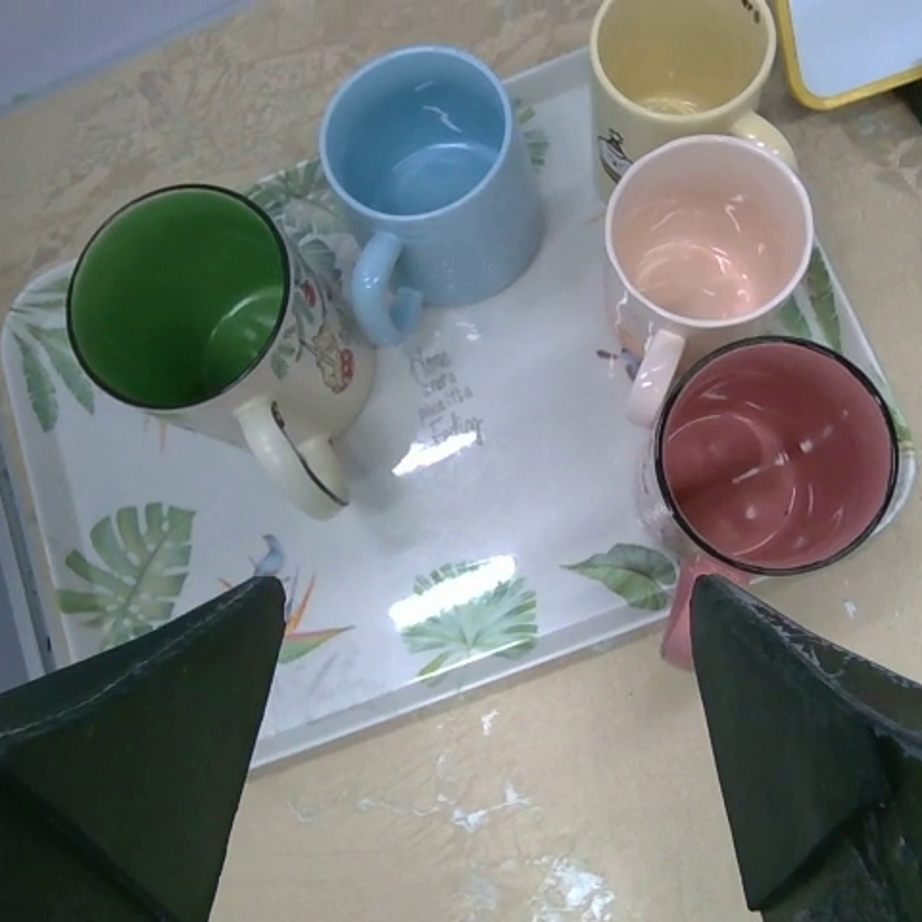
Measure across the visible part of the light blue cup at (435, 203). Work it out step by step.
Actual size ≈ 12.2 cm
Endpoints: (403, 51), (457, 304)
Size in pixels = √((457 - 403)² + (304 - 51)²) = 259 px
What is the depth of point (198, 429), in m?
0.327
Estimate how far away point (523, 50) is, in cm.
44.5
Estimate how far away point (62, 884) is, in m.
0.077
